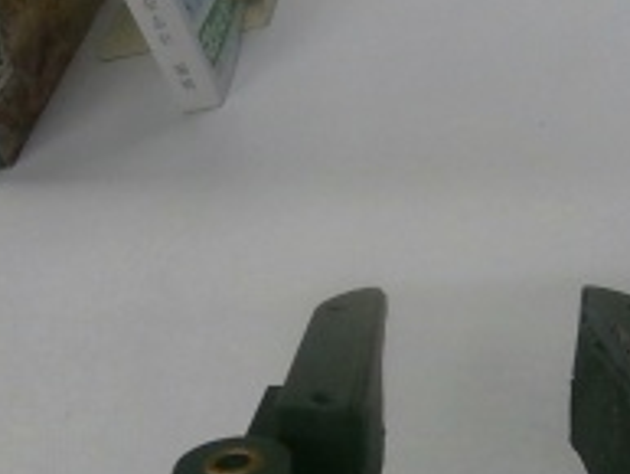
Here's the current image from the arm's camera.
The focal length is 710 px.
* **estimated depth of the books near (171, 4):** 10 in
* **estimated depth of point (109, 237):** 10 in
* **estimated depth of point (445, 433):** 6 in
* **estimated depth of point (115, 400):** 8 in
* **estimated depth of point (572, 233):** 7 in
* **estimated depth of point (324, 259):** 8 in
